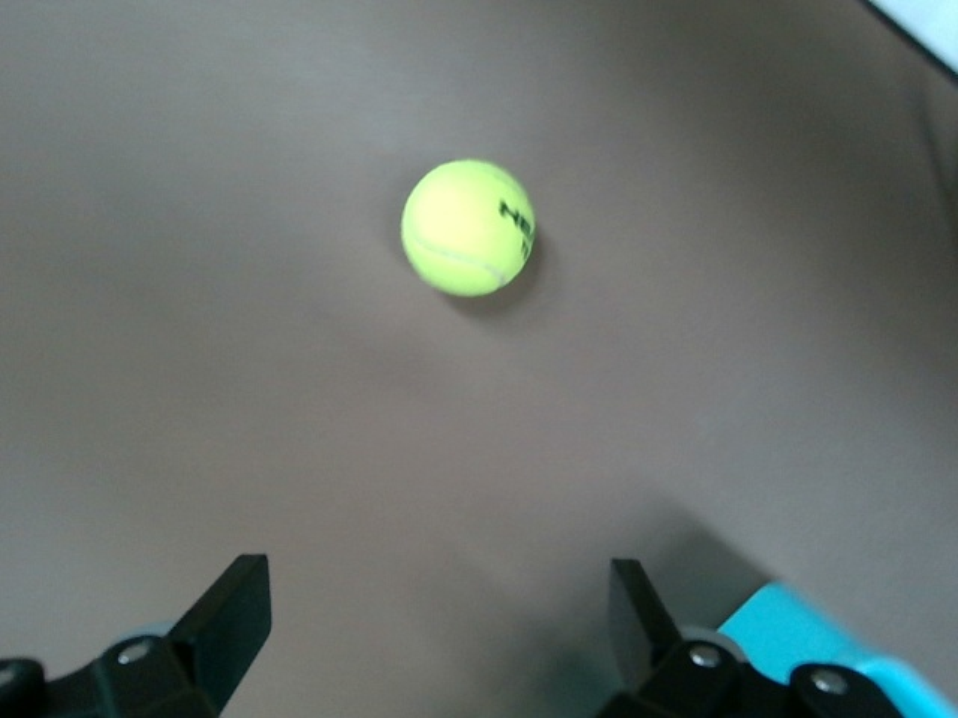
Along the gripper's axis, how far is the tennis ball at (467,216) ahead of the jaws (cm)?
~11.8 cm.
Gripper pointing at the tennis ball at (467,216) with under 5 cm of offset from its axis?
No.
